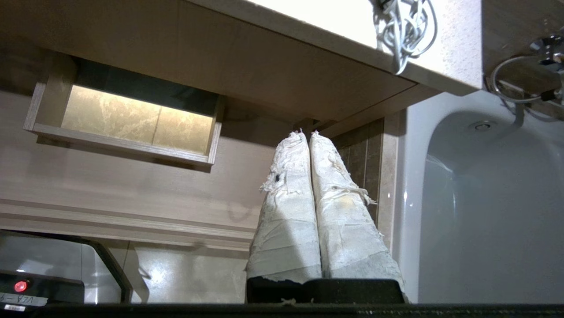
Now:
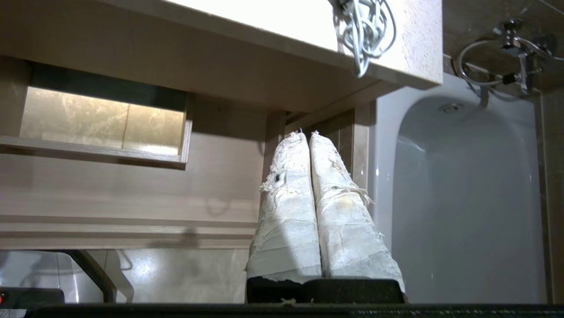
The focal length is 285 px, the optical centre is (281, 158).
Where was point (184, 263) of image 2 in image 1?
[201, 268]
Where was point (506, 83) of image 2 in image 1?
[545, 100]
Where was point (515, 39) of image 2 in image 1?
[555, 54]
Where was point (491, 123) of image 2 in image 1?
[526, 143]
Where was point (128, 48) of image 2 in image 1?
[172, 43]
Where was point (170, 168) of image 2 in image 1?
[196, 170]
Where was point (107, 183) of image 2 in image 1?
[135, 180]
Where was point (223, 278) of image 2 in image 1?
[238, 289]
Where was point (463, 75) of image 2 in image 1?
[497, 92]
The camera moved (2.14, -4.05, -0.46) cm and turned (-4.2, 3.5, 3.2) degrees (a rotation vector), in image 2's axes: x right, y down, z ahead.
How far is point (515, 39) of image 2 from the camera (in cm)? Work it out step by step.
Same point in image 1: (555, 54)
Lens distortion: small
Without the rotation = (555, 54) rotated by (4.2, -3.5, -3.2) degrees = (525, 22)
Parallax in y = 22 − 39 = -17 px
Pixels from centre = 22 − 158 = -136 px
Depth = (focal length × move down − pixels from centre × move ahead) / parallax = (285 × (-4.05) − (-136) × (-0.46)) / (-17) = (-1154.25 − 62.56) / (-17) = -1216.81 / (-17) = 71.6 cm
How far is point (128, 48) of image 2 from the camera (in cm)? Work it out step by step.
Same point in image 1: (172, 43)
Lens distortion: small
Without the rotation = (172, 43) rotated by (4.2, -3.5, -3.2) degrees = (140, 22)
Parallax in y = 22 − 48 = -26 px
Pixels from centre = 22 − 158 = -136 px
Depth = (focal length × move down − pixels from centre × move ahead) / parallax = (285 × (-4.05) − (-136) × (-0.46)) / (-26) = (-1154.25 − 62.56) / (-26) = -1216.81 / (-26) = 46.8 cm
